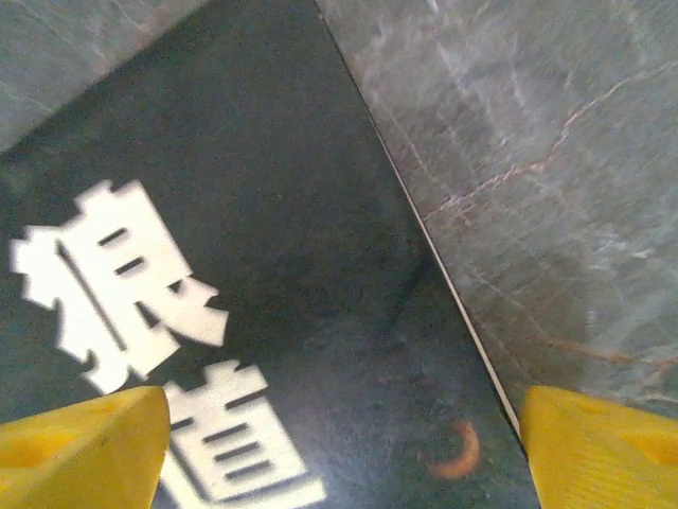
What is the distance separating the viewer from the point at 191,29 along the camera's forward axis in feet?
0.273

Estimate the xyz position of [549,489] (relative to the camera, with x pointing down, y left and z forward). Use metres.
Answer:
(0.047, -0.041, 0.082)

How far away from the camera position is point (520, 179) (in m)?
0.093

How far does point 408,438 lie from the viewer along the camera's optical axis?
95mm

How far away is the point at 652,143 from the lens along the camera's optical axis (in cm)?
8.7

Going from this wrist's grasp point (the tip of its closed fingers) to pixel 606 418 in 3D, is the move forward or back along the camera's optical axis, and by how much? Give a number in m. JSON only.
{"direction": "back", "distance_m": 0.019}

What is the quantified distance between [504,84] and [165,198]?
7.8 cm

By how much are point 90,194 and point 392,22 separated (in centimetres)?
7.8

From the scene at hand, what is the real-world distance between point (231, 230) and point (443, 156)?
0.166 feet

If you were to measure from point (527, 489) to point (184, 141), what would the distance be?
0.108m

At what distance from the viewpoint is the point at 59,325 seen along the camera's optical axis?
0.106m

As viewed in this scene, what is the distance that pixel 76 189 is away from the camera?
3.73 inches

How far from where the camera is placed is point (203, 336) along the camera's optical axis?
9.8cm

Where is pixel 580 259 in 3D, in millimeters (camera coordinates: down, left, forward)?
(2, -54, 94)

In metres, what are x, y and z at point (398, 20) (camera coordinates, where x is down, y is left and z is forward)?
(-0.050, -0.012, 0.090)

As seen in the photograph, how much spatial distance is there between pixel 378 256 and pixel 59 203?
2.99 inches

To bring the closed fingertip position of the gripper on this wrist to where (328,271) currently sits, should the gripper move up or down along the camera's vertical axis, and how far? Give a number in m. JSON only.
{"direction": "up", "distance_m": 0.031}

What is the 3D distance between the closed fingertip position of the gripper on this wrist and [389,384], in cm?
1.1

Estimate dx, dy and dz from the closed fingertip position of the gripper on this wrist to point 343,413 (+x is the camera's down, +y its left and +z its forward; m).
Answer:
(0.002, 0.000, 0.003)

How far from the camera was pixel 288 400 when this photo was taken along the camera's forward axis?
0.320 feet

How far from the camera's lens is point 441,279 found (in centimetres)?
8.5
